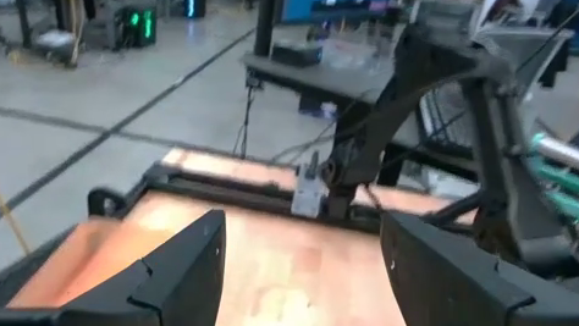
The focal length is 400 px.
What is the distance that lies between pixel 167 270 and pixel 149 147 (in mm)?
2660

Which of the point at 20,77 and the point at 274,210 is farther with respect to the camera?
the point at 20,77

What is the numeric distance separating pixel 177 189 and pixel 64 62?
12.381 ft

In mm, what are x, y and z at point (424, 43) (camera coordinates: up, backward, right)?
(137, -458, 154)

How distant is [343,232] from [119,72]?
3.610 meters

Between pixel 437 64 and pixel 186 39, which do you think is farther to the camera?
pixel 186 39

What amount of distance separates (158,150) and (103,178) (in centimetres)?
44.3

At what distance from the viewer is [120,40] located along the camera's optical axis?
14.088ft

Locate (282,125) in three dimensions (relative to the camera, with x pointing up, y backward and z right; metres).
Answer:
(0.302, -3.159, -0.058)

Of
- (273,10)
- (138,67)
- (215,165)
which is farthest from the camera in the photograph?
(138,67)

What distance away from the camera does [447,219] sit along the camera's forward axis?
700 millimetres

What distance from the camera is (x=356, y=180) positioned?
0.691 m

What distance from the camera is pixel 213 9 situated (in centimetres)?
590.5

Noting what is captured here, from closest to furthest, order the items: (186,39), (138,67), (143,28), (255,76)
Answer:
(255,76) < (138,67) < (143,28) < (186,39)

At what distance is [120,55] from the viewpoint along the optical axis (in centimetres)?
422.1

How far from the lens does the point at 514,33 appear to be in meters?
1.403

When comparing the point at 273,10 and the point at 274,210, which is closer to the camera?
the point at 274,210

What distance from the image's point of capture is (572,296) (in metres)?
0.065

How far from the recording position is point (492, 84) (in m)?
0.408

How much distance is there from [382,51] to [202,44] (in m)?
4.087

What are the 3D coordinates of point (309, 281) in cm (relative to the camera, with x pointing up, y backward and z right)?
(-17.9, -60.5, 3.0)

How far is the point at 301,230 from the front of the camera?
0.710 meters

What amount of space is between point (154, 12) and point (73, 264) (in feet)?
14.923
